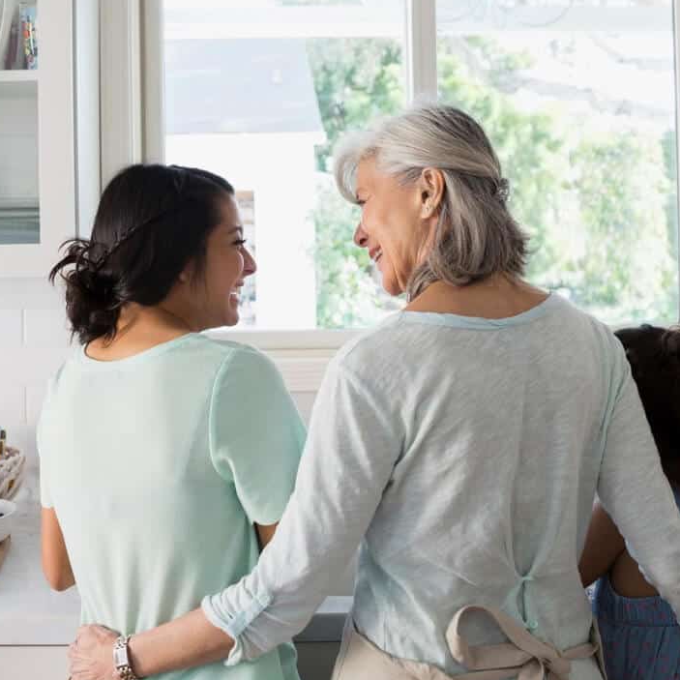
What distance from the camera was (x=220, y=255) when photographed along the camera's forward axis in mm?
1126

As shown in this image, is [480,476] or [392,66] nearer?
[480,476]

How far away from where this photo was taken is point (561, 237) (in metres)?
2.27

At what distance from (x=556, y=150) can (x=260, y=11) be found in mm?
775

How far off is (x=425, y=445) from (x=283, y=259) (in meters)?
1.39

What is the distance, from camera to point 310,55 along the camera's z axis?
2237mm

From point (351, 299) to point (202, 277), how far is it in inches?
46.5

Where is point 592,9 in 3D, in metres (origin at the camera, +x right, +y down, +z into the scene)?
(0.59, -0.78, 2.22)

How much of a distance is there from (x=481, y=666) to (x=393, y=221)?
47 centimetres

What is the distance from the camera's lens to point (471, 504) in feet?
3.09

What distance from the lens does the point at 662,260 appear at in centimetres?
228

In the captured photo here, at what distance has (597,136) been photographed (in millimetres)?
2260

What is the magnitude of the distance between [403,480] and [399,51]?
153 centimetres

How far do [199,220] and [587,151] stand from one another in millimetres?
1410

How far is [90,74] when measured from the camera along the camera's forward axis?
2015 millimetres

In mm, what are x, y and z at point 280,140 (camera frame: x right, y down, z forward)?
(-141, -476, 2253)

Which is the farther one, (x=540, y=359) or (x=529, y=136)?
(x=529, y=136)

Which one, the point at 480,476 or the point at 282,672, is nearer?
the point at 480,476

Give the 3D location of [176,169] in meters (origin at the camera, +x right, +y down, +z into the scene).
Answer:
(-0.20, -0.20, 1.13)

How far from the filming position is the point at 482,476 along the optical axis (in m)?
0.94

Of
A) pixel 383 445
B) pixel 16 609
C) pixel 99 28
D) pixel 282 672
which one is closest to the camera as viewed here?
pixel 383 445

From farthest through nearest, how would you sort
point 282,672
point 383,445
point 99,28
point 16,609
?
1. point 99,28
2. point 16,609
3. point 282,672
4. point 383,445

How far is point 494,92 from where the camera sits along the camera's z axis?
2.24 metres
